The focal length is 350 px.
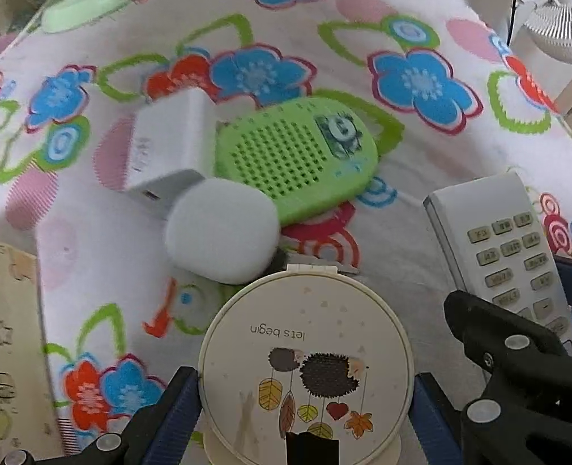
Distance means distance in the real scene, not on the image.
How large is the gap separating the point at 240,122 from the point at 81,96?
0.149 m

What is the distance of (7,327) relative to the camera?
134 millimetres

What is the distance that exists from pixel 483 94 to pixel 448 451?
243mm

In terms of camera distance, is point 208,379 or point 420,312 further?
point 420,312

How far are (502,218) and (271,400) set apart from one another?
108mm

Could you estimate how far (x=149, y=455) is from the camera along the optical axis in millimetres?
66

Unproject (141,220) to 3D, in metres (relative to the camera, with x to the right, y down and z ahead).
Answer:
(-0.082, -0.009, 0.187)

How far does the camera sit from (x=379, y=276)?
0.555 ft

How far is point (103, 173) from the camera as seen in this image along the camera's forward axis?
0.658 feet

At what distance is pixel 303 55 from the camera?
22.8 cm

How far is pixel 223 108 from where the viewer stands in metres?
0.213

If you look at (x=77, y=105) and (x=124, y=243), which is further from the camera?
(x=77, y=105)

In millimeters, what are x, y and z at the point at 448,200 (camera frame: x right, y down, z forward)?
(59, -13, 118)

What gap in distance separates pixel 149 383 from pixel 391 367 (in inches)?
4.74

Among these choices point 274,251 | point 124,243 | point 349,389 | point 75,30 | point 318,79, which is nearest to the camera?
point 349,389

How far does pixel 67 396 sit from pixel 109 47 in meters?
0.279

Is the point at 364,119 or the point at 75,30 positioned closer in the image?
the point at 364,119

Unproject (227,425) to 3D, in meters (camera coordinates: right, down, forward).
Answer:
(-0.020, 0.063, 0.102)

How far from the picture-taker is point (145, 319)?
0.167 m

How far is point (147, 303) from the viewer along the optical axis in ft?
0.557

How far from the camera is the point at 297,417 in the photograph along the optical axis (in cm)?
10.2

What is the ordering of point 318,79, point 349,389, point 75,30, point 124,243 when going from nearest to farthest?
point 349,389, point 124,243, point 318,79, point 75,30

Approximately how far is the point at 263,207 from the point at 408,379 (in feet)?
0.312
